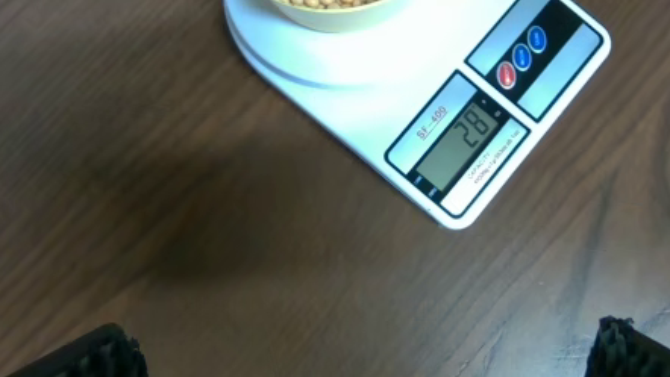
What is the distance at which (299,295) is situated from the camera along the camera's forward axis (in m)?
0.285

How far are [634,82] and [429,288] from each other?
0.579 ft

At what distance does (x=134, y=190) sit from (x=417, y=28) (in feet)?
0.638

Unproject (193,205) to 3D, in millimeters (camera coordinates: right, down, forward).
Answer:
(-84, 10, 302)

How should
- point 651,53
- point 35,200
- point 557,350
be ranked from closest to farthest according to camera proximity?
1. point 557,350
2. point 651,53
3. point 35,200

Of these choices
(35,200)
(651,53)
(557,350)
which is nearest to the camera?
(557,350)

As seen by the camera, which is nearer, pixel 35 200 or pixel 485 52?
pixel 485 52

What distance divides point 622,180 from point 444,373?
151 mm

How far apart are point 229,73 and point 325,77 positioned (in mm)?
75

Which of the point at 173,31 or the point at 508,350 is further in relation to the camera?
the point at 173,31

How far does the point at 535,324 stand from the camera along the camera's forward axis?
0.267 meters

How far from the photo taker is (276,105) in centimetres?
30.8

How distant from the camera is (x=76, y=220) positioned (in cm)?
30.9

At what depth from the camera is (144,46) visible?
0.326m

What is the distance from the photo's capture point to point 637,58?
28.8 centimetres

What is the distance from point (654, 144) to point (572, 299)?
0.344 feet

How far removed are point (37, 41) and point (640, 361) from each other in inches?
14.86

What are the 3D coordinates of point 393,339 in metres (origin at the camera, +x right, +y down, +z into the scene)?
(0.033, 0.085, 0.275)

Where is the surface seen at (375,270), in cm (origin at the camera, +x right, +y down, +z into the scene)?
(2.3, 4.7, 28.3)

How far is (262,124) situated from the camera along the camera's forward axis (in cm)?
30.6

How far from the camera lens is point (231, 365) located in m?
0.282

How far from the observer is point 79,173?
1.031 ft
